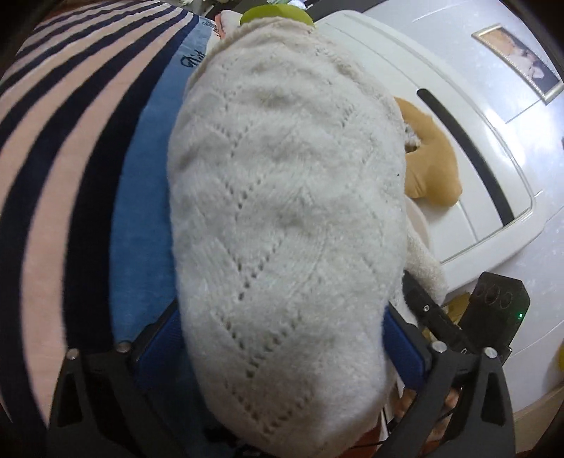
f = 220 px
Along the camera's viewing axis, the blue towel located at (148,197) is 14cm out.
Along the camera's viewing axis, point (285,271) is 8cm out.
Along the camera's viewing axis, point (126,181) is 13cm out.
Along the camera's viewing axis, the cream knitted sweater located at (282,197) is 8cm out.
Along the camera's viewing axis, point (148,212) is 14cm out.
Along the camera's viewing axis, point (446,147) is 43cm out.
